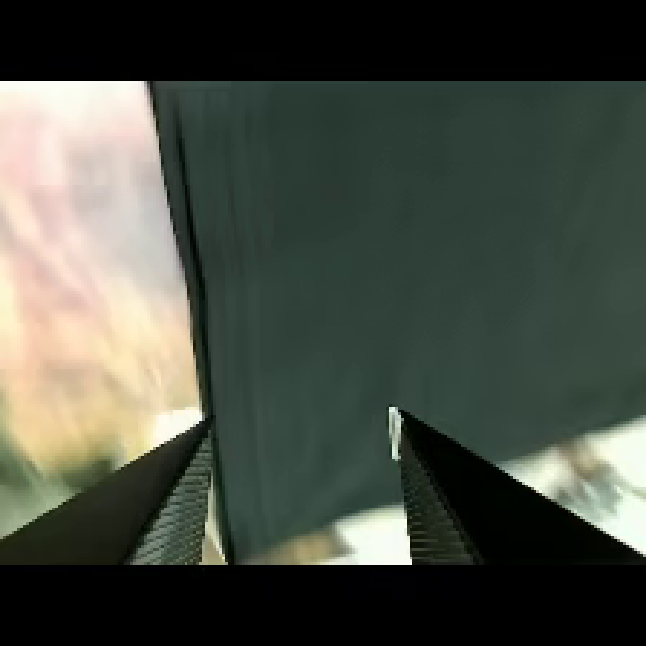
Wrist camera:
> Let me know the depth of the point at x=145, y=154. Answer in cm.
21 centimeters.
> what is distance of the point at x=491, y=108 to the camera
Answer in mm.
244 millimeters.
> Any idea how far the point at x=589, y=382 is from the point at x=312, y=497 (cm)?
16 centimeters.
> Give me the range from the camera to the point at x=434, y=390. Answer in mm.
314 millimeters.
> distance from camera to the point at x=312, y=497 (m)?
0.32 meters.
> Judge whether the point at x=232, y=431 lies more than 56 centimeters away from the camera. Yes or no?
No.
